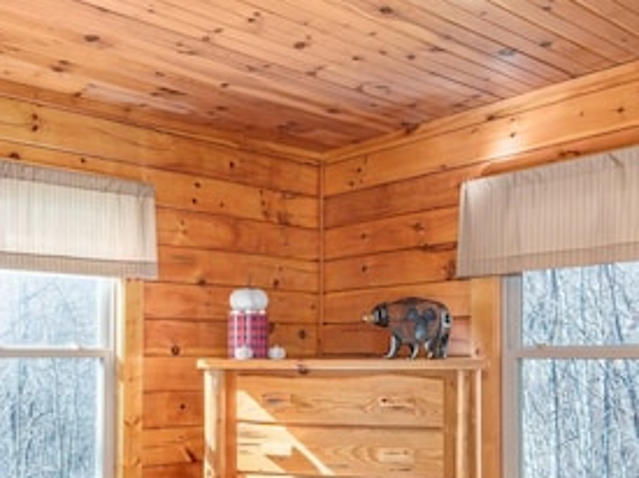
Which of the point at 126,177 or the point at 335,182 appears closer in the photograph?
the point at 126,177

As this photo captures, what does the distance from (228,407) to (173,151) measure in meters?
1.22

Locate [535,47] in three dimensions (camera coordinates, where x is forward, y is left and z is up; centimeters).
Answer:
(315, -73, 66)

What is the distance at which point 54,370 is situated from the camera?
10.4 ft

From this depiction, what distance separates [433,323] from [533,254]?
18.5 inches

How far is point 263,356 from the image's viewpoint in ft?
11.7

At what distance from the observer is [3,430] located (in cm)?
297

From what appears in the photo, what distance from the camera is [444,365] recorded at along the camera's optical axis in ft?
10.1

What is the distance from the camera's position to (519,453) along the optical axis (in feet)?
11.4

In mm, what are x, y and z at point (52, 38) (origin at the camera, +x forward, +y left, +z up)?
(2744, 937, 702)

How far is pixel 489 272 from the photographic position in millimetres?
3556

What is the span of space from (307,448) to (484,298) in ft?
3.36

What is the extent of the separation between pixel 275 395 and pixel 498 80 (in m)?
1.54

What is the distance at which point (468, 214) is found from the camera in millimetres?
3660

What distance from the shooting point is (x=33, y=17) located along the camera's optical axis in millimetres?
2581

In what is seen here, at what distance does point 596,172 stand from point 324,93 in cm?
109

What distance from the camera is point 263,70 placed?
3197 mm

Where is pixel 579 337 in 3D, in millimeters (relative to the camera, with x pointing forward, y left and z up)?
(3401, -1014, -417)

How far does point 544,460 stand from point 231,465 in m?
1.30

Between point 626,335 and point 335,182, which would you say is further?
point 335,182

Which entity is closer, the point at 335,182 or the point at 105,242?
the point at 105,242
